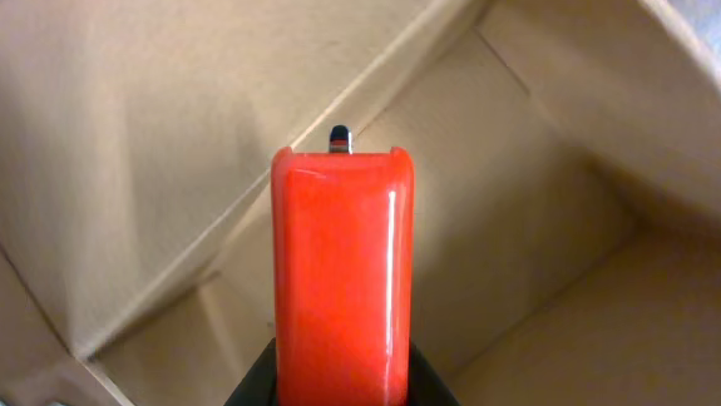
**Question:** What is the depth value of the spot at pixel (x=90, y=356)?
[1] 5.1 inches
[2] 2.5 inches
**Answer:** 1

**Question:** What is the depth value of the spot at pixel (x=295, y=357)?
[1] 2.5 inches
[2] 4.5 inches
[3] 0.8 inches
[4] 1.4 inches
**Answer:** 1

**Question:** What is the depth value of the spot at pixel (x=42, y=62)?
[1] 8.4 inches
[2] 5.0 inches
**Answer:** 2

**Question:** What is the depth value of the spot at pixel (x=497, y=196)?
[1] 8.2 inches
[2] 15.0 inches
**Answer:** 1

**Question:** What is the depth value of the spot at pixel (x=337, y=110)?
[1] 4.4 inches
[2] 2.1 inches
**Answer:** 1

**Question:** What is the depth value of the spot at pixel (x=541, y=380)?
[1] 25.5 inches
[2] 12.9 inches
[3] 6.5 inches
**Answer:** 3

